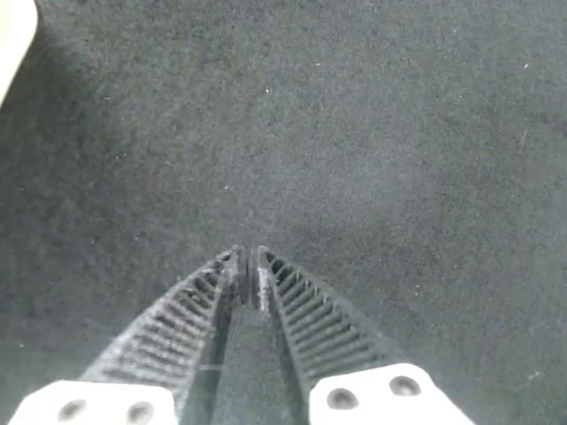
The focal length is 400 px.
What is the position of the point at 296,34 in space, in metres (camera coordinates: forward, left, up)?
(0.165, -0.007, 0.070)

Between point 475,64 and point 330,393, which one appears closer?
point 330,393

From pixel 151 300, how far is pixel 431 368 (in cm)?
11.9

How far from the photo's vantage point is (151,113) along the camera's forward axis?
154mm

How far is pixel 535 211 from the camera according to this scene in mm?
185

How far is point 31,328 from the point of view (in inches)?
5.67

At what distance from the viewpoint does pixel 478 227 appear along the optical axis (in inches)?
7.05

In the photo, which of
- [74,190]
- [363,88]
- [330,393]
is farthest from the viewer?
[363,88]

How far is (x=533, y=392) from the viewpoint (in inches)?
7.11

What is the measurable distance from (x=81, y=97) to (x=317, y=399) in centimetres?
13.2

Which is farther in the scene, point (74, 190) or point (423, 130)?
point (423, 130)

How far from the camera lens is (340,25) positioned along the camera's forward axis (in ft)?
0.55

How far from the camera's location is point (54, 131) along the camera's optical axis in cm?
14.7

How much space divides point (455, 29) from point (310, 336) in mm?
155

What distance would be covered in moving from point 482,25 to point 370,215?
0.333ft

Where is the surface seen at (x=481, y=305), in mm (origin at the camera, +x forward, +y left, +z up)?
(178, -89, -43)

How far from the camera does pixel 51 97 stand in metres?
0.15

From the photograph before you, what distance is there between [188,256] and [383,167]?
8.8cm

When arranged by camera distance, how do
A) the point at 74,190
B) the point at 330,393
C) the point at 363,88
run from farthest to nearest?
the point at 363,88 → the point at 74,190 → the point at 330,393

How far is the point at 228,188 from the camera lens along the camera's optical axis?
0.16 m

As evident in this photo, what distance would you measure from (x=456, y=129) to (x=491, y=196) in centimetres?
3.4

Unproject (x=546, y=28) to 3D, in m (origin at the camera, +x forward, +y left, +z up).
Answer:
(0.188, -0.126, 0.084)

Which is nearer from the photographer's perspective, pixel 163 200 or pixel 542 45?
pixel 163 200
